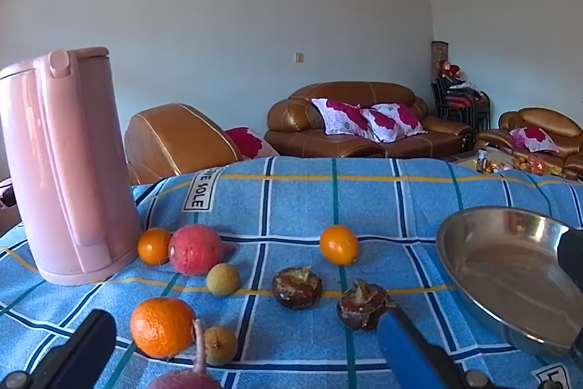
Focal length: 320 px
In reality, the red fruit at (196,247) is 49 mm wide.
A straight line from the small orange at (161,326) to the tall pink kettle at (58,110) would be 163 mm long.
